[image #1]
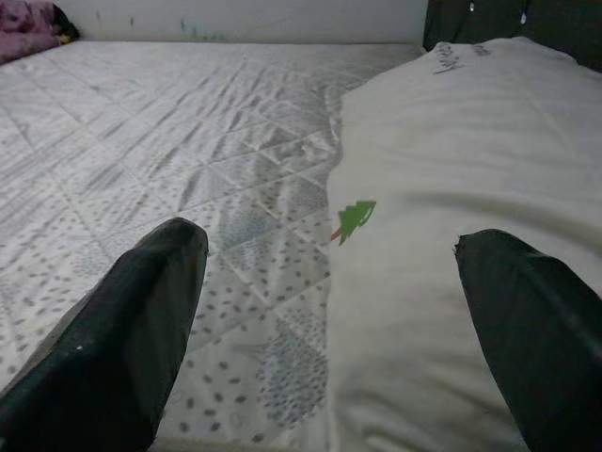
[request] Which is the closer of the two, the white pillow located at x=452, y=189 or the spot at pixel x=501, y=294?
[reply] The spot at pixel x=501, y=294.
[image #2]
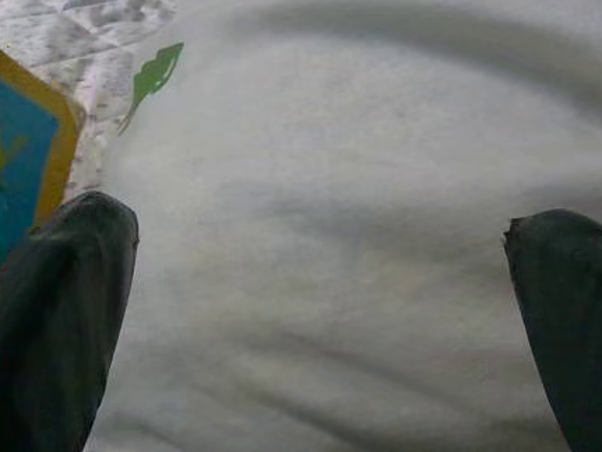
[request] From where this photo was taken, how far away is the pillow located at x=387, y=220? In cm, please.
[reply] 14 cm.
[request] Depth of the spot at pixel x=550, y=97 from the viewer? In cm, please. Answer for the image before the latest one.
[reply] 33 cm.
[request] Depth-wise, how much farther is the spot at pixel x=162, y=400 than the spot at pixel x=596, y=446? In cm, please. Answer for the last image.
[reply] 9 cm.
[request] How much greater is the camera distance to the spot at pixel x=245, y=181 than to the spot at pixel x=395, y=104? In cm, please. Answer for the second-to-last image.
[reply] 15 cm.
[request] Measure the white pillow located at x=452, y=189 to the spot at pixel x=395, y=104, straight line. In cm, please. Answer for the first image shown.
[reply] 20 cm.
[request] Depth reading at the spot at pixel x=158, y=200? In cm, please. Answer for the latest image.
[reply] 18 cm.
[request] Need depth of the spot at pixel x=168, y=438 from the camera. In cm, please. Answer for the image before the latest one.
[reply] 28 cm.
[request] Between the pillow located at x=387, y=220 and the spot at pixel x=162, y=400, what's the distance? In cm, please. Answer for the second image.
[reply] 8 cm.
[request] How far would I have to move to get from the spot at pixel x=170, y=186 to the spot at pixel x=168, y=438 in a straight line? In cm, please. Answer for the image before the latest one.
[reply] 37 cm.
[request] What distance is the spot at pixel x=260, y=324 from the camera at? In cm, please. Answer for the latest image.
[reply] 15 cm.
